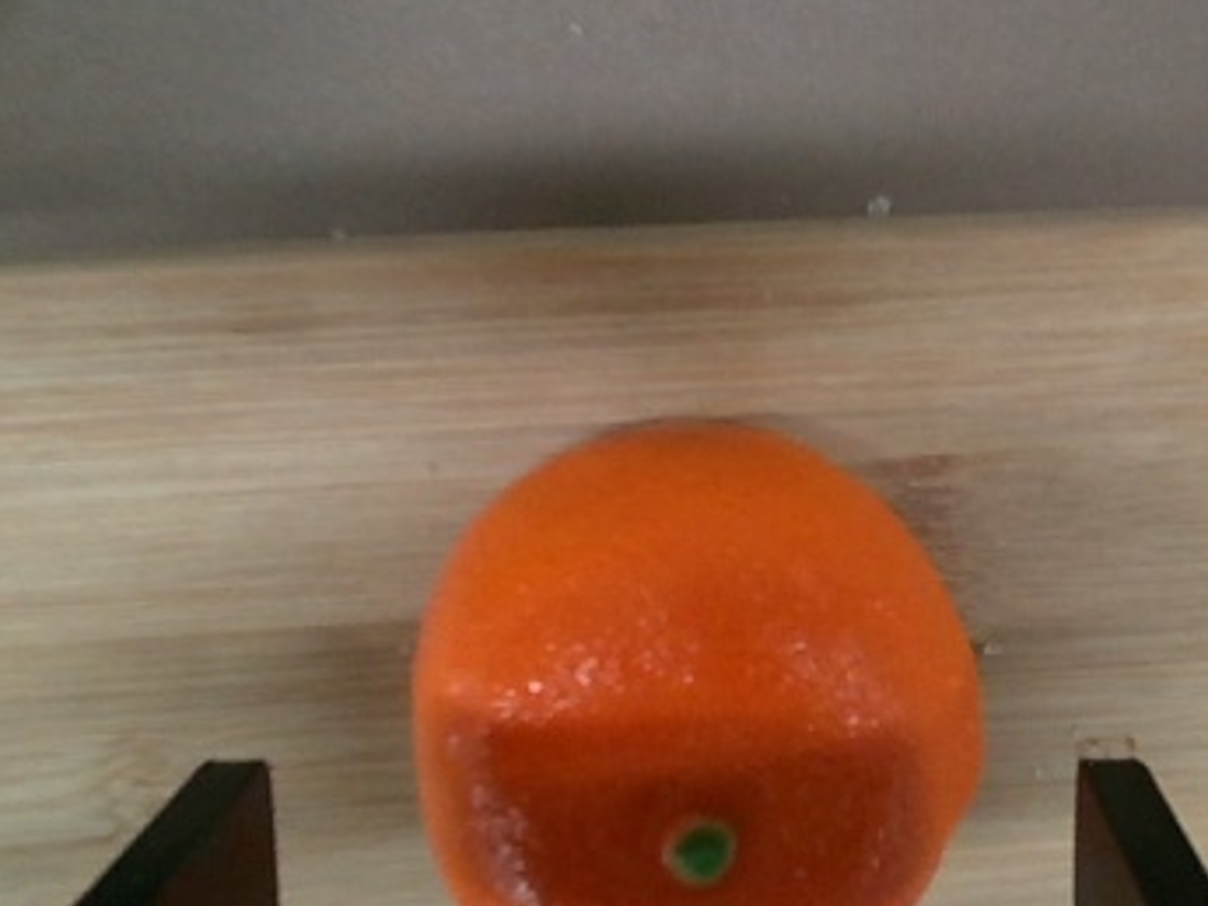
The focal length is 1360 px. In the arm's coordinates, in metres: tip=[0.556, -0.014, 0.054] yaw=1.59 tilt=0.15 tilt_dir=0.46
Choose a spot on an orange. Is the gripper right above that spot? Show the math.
Orange: at (691, 722)
Going straight down, the gripper lands at: (679, 789)
Gap right in the picture: about 0.002 m
Gap up in the picture: about 0.014 m
Picture right, in the arm's axes = (cos(yaw), sin(yaw)) = (cos(1.59), sin(1.59)) = (-0.019, 1.000)
Picture up, in the arm's axes = (-sin(yaw), cos(yaw)) = (-1.000, -0.019)
Move = gap right * picture right + gap up * picture up = 0.002 * (-0.019, 1.000) + 0.014 * (-1.000, -0.019) = (-0.014, 0.002) m
New position = tip + move = (0.556, -0.014) + (-0.014, 0.002) = (0.542, -0.012) m
Length of the move = sqrt((-0.014)^2 + 0.002^2) = 0.014 m
Lined up (within 0.02 m)? 0.014 < 0.02, so yes
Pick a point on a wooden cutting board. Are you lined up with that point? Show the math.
Wooden cutting board: at (57, 477)
Going straight down, the gripper lands at: (679, 789)
Gap right in the picture: about -0.089 m
Gap up in the picture: about 0.027 m
Picture right, in the arm's axes = (cos(yaw), sin(yaw)) = (cos(1.59), sin(1.59)) = (-0.019, 1.000)
Picture up, in the arm's axes = (-sin(yaw), cos(yaw)) = (-1.000, -0.019)
Move = gap right * picture right + gap up * picture up = -0.089 * (-0.019, 1.000) + 0.027 * (-1.000, -0.019) = (-0.025, -0.090) m
New position = tip + move = (0.556, -0.014) + (-0.025, -0.090) = (0.531, -0.104) m
Length of the move = sqrt((-0.025)^2 + (-0.090)^2) = 0.093 m
Lined up (within 0.02 m)? 0.093 >= 0.02, so no
